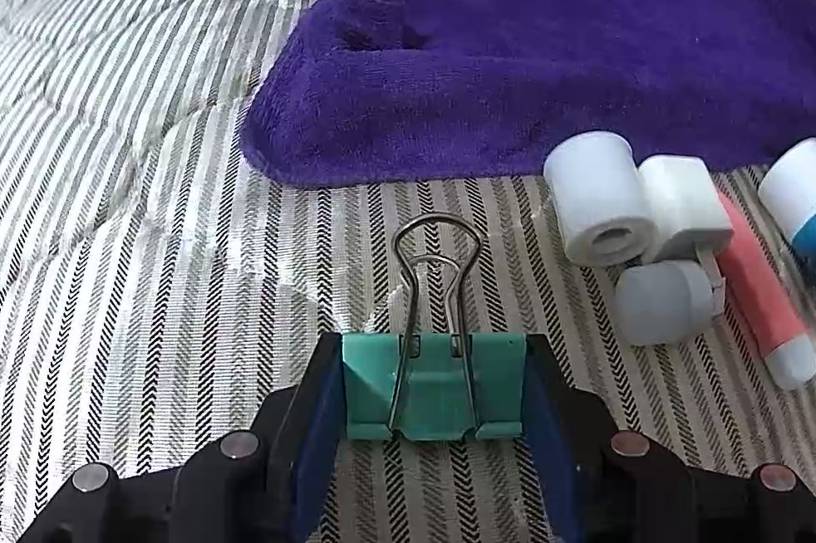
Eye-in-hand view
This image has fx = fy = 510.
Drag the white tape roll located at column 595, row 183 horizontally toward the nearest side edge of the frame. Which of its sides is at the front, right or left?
right
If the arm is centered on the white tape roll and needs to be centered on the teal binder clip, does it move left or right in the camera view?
left
